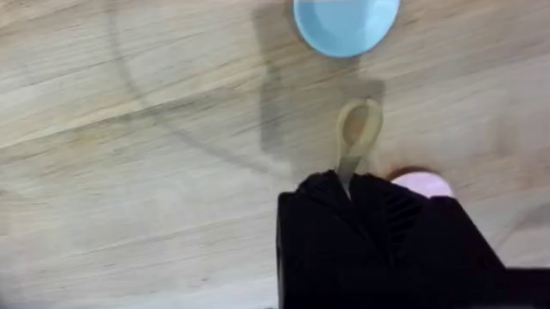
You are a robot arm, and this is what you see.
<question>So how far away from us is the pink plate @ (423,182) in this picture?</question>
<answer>0.310 metres</answer>
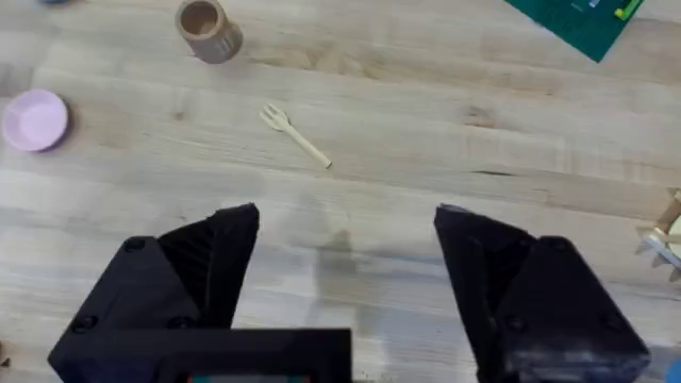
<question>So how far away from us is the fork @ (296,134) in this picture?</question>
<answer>0.491 metres</answer>
